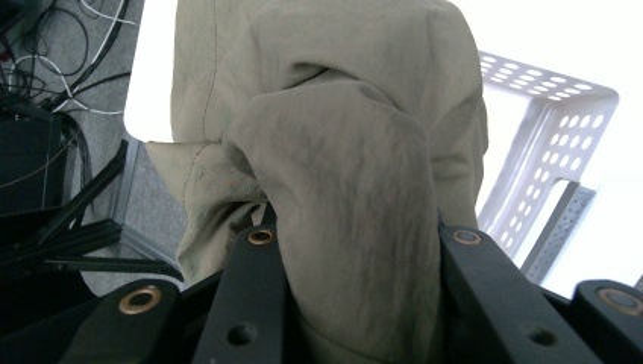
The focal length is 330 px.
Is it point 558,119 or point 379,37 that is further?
point 558,119

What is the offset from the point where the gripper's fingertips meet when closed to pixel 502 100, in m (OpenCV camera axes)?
(0.150, -0.074, 0.177)

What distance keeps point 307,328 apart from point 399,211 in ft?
0.098

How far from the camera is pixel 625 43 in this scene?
260 mm

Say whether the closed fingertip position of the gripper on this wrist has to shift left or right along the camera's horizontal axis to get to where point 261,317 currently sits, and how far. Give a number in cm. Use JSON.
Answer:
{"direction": "left", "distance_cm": 2.0}

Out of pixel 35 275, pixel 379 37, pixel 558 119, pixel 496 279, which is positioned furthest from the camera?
pixel 35 275

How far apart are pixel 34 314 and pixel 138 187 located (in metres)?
0.531

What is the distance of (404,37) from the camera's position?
87 millimetres

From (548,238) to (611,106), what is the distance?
0.091m

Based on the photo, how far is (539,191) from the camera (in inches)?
10.16

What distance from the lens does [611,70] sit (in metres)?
0.265

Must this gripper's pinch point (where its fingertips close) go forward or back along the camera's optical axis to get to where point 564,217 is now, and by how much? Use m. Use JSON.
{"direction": "forward", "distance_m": 0.106}

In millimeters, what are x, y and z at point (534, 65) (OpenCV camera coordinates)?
(136, -74, 209)

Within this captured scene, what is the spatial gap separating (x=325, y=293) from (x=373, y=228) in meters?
0.016

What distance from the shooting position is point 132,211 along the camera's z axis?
1.362 metres

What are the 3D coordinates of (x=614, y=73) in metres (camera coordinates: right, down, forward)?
(0.237, -0.088, 0.265)

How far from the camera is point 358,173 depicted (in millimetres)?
71

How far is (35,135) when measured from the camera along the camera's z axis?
4.133 feet

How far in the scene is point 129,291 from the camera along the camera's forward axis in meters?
0.064

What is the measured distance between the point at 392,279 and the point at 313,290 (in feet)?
0.052

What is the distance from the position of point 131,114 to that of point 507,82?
458 millimetres

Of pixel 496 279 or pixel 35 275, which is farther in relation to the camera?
pixel 35 275

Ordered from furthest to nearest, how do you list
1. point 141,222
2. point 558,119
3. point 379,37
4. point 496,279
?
point 141,222
point 558,119
point 379,37
point 496,279

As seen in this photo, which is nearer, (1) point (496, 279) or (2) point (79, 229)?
(1) point (496, 279)

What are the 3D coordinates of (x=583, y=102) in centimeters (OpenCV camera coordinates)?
(19.0, -5.8, 23.7)

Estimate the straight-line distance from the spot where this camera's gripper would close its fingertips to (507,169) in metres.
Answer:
0.243

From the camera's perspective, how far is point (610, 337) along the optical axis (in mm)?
55
